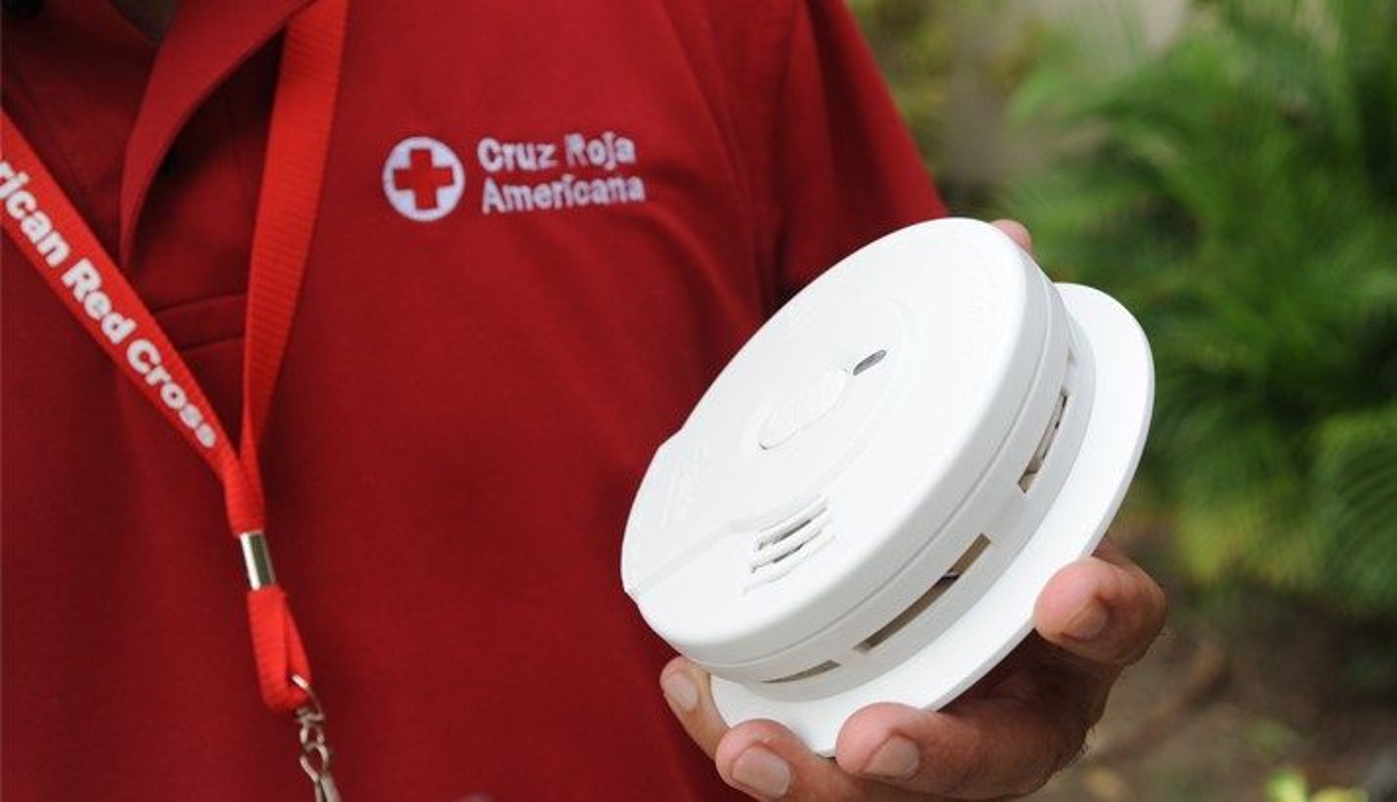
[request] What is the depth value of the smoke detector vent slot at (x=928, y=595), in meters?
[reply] Somewhere near 0.551 m.
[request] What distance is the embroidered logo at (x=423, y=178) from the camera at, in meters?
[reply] 0.638 m from the camera.
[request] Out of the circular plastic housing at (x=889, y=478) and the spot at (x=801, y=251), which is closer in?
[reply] the circular plastic housing at (x=889, y=478)
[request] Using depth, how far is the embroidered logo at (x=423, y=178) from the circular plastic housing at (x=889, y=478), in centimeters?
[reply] approx 17.7 cm
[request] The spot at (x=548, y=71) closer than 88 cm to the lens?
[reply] Yes.
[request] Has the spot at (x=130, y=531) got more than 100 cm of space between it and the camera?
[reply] No.
